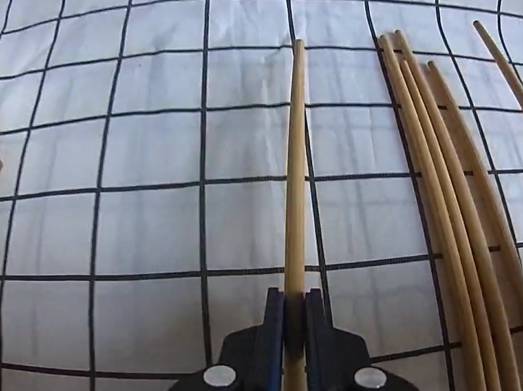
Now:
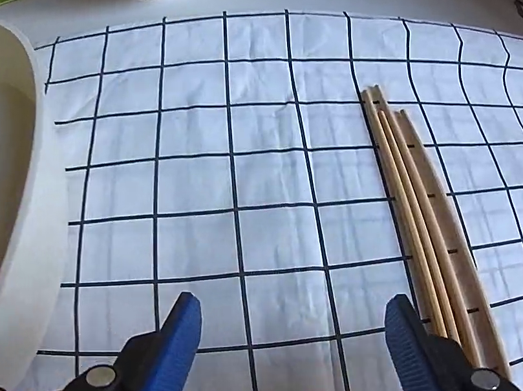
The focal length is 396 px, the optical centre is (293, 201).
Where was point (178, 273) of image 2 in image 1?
[121, 266]
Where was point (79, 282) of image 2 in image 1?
[6, 274]
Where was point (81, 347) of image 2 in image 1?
[5, 356]
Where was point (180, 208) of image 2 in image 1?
[130, 179]
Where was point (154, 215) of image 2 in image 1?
[97, 189]
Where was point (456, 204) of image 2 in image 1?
[499, 186]
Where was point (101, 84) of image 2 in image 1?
[57, 30]
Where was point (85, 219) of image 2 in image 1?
[18, 193]
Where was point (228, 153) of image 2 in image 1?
[199, 108]
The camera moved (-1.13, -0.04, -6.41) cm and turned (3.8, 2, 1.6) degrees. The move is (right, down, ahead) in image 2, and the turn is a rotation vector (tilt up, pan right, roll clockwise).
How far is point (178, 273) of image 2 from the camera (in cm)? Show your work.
Match in image 1: (121, 266)
Lens distortion: too large to triangulate
Depth ≈ 20.7 cm
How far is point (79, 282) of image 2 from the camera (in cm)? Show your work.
Match in image 1: (6, 274)
Lens distortion: too large to triangulate
Depth ≈ 19.8 cm
